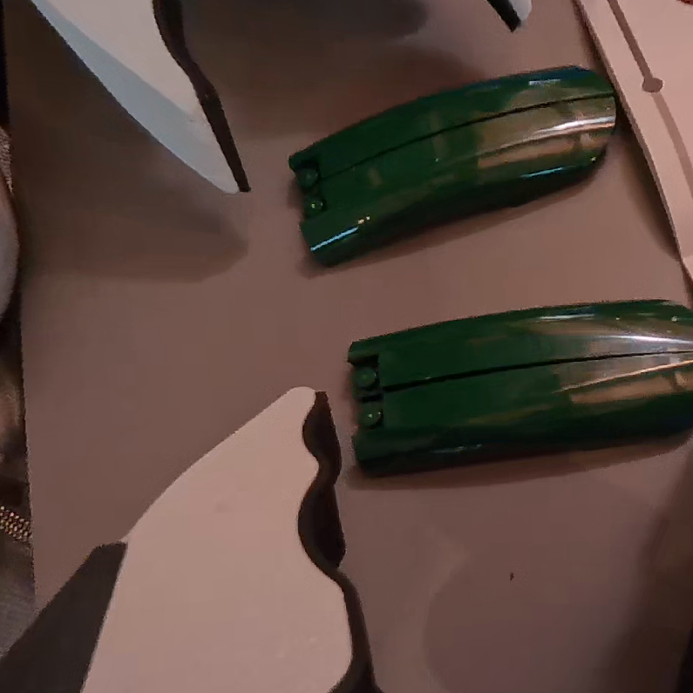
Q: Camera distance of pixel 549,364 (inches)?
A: 5.6 inches
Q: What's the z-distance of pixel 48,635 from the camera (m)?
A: 0.084 meters
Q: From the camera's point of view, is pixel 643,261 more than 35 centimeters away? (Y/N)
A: N
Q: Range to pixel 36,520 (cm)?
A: 18.7 centimeters
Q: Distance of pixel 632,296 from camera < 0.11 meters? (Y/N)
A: N
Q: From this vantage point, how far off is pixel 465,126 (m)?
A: 0.174 meters
